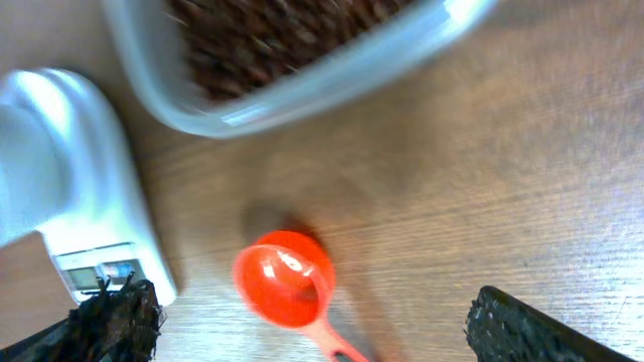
Which would be closer to the fingertips, the scale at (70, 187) or the scoop? Answer: the scoop
